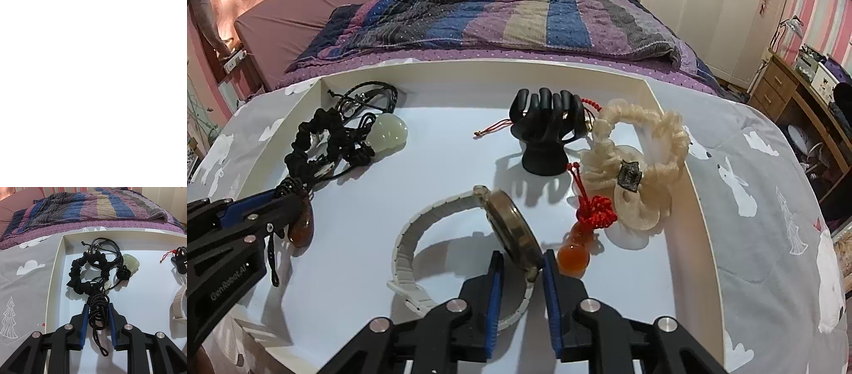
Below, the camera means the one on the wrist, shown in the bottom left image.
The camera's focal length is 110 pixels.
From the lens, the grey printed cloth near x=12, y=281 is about 7.1 in away.
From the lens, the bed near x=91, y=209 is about 34.0 in away.
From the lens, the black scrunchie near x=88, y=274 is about 6.8 in away.
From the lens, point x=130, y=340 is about 2.5 in away.
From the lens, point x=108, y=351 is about 4.3 in away.
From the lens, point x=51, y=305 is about 4.9 in away.
